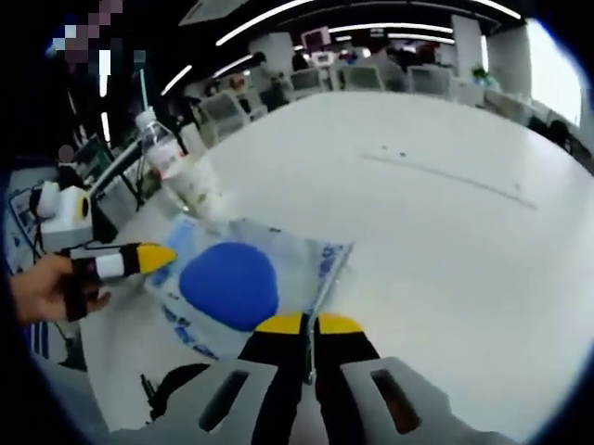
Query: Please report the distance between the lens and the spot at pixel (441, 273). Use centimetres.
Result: 13 cm.
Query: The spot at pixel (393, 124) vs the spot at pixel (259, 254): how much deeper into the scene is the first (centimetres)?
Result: 18 cm.
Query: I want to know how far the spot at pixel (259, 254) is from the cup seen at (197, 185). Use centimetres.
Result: 12 cm.
